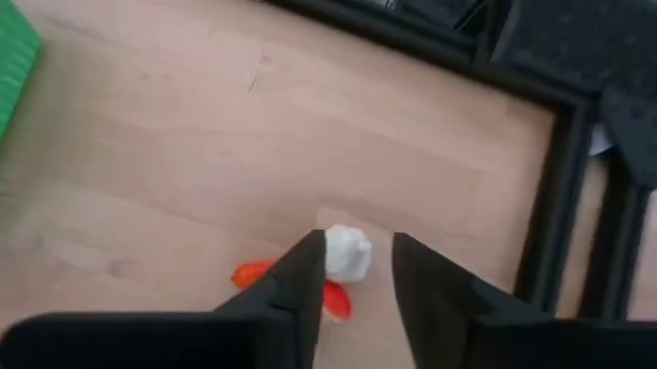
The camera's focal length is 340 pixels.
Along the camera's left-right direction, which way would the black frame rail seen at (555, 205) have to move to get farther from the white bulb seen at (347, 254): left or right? right
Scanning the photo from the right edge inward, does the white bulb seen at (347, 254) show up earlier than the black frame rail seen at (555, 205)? no
